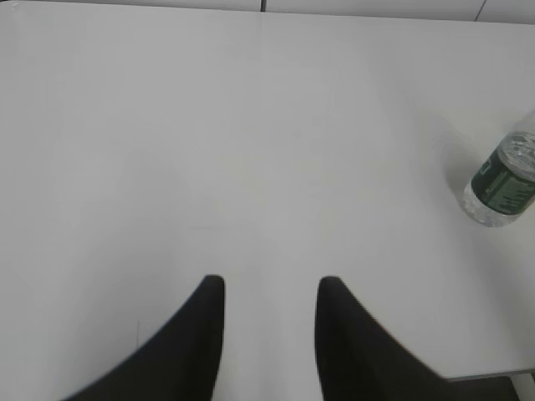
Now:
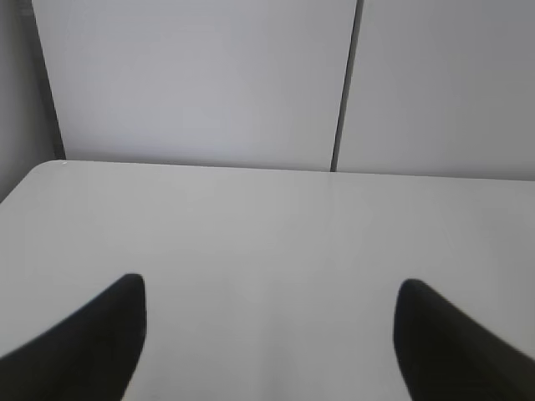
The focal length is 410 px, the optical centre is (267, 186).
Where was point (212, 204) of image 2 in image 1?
[159, 38]
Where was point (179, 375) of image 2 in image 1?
[150, 150]
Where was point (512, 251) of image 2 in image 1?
[392, 70]
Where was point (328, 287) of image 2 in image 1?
[254, 97]
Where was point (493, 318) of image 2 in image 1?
[367, 112]
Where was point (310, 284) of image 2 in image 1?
[241, 95]
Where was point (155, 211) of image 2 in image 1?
[110, 44]
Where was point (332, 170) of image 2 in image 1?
[262, 9]
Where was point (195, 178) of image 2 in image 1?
[141, 16]
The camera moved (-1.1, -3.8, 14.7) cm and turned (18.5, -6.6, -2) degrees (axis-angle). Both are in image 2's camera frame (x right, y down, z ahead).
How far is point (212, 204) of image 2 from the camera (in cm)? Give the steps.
In image 1: (159, 38)
Lens distortion: small
Without the rotation = (159, 38) rotated by (-18.5, 6.6, 2) degrees = (216, 176)
Shift in y = 176 - 204 = -28 px
Pixels from centre = 176 - 186 = -10 px
Depth = (focal length * move down - pixels from centre * move ahead) / shift = (410 * (-3.8) - (-10) * 14.7) / (-28) = (-1558 - (-147)) / (-28) = -1411 / (-28) = 50.4 cm
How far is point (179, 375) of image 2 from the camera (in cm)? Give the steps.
In image 1: (150, 150)
Lens distortion: small
Without the rotation = (150, 150) rotated by (-18.5, 6.6, 2) degrees = (197, 280)
Shift in y = 280 - 375 = -95 px
Pixels from centre = 280 - 186 = 94 px
Depth = (focal length * move down - pixels from centre * move ahead) / shift = (410 * (-3.8) - 94 * 14.7) / (-95) = (-1558 - 1381.8) / (-95) = -2939.8 / (-95) = 30.9 cm
